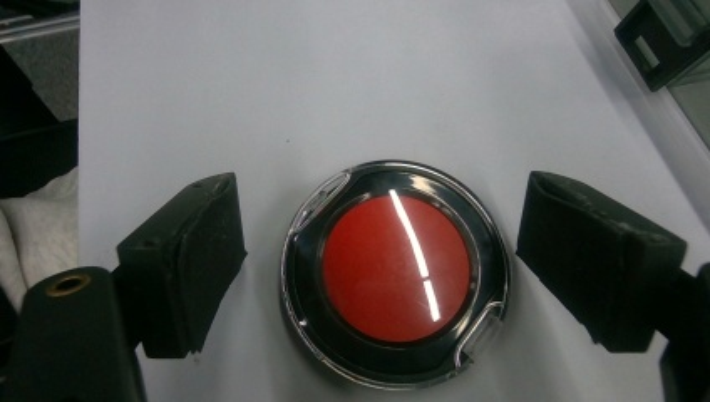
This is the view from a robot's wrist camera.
The camera is separated from the surface at (x=416, y=376) by four inches.
Relative to the camera, the surface at (x=262, y=141) sits at a depth of five inches.
Along the camera's viewing axis, the red push button @ (x=391, y=268) is four inches out.
distance from the red push button @ (x=391, y=268) to the surface at (x=113, y=36) is roughly five inches
Comparing how far the surface at (x=503, y=372) and the surface at (x=503, y=101) are from the camera, the nearer is the surface at (x=503, y=372).
The range from the camera to the surface at (x=113, y=36) is five inches.
